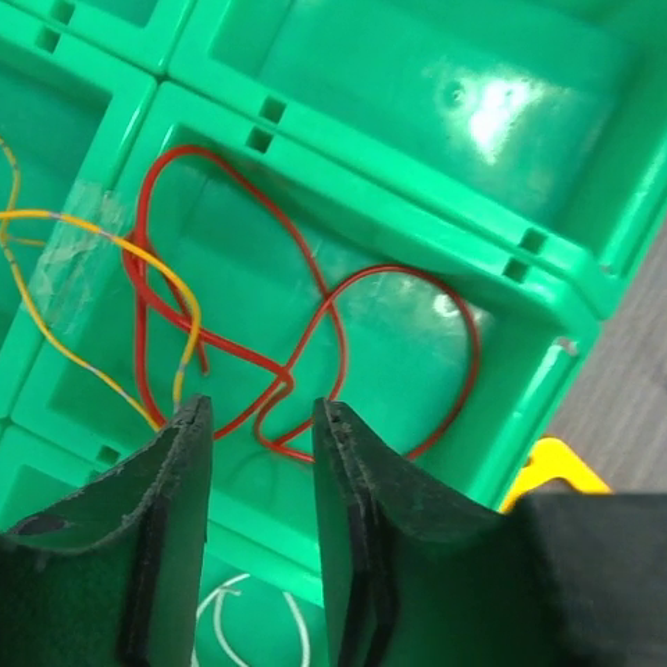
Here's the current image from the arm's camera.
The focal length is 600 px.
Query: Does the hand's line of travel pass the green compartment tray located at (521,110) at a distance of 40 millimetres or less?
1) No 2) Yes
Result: 1) No
